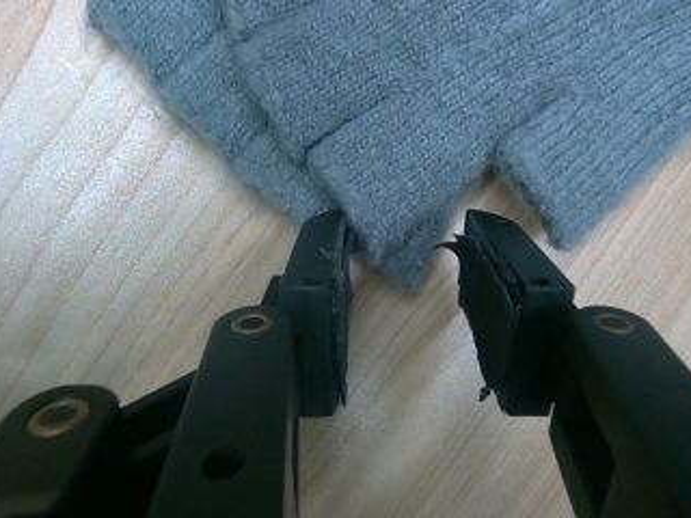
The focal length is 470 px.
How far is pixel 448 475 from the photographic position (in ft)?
0.358

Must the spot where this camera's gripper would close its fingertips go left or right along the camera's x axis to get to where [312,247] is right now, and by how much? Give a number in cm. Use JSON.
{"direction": "left", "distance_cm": 2.3}

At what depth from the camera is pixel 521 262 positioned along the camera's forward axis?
7.8 cm

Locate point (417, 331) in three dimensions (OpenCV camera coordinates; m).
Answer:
(0.017, 0.017, 0.109)

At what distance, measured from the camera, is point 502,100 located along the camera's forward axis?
99mm

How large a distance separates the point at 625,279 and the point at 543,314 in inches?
2.25

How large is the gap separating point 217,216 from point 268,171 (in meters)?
0.016

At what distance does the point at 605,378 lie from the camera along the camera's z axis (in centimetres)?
5.9

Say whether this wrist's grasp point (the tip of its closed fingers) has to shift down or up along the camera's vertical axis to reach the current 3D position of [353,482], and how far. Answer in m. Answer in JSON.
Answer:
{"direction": "down", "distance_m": 0.045}

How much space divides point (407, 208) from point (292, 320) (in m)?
0.039

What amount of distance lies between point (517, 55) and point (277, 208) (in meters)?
0.062

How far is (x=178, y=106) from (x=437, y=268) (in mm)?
67

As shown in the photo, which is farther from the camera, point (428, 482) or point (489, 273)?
point (428, 482)

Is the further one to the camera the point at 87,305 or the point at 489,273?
the point at 87,305

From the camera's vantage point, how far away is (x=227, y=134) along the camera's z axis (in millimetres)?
101

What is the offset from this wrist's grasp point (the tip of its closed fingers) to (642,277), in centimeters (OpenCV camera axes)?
(5.8, -0.2, 0.3)

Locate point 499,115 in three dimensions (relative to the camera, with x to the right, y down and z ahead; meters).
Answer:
(0.034, -0.031, 0.099)

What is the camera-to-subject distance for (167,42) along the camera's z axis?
100mm

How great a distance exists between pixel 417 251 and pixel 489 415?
44 mm

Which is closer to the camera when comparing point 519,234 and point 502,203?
point 519,234

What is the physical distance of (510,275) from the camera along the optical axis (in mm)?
77

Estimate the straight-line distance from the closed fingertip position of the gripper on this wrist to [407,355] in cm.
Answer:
1.7

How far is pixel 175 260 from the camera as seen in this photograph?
0.105m

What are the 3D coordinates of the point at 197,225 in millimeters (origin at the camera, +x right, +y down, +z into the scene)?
(-33, -7, 106)

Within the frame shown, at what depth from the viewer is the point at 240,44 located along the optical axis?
100mm
